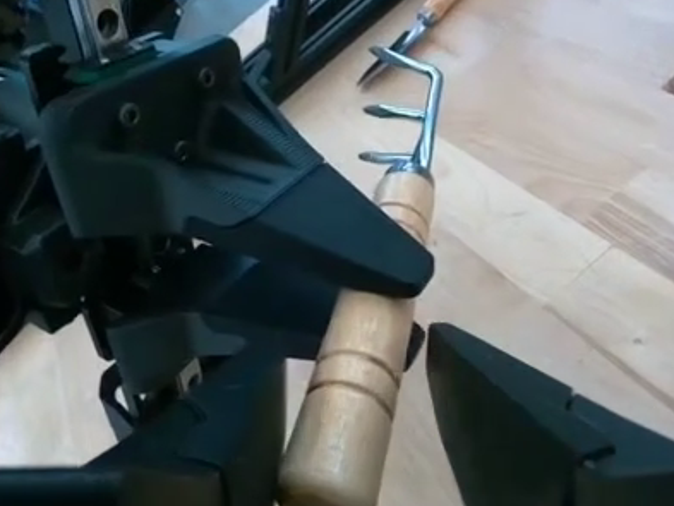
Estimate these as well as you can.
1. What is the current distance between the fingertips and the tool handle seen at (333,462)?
The Euclidean distance from the gripper fingertips to the tool handle seen at (333,462) is 31 millimetres.
